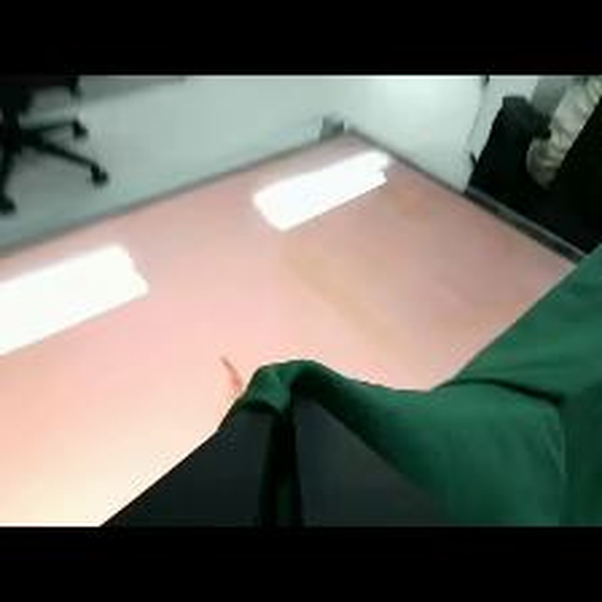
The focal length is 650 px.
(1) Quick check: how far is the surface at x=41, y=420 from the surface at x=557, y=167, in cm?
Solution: It comes to 150.1 cm.
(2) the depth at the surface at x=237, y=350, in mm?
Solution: Somewhere near 949 mm.
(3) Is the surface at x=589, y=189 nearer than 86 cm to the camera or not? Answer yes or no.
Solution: no
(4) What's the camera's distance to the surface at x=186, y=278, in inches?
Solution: Maybe 41.4 in.
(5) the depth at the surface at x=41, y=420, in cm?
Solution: Around 82.3 cm.
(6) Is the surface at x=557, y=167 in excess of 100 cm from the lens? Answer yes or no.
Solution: yes
